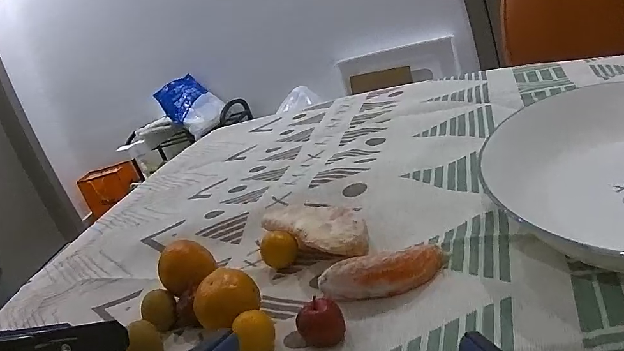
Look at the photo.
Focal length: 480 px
Q1. The small red apple at (321, 321): how wide?
A. 2.4 centimetres
B. 4.3 centimetres
A1. A

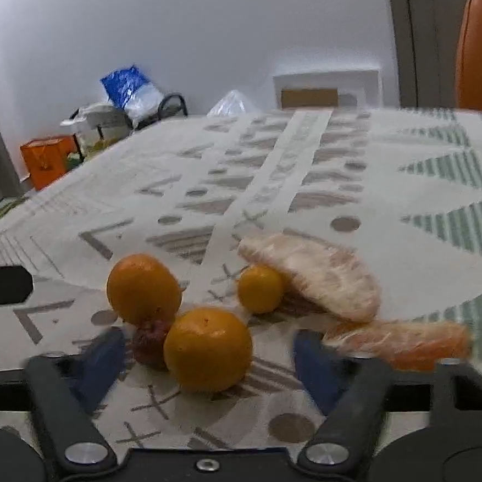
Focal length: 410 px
Q2. The yellow fruit at (206, 351): how wide?
A. 1.1 centimetres
B. 2.0 centimetres
C. 6.8 centimetres
D. 3.7 centimetres
A2. D

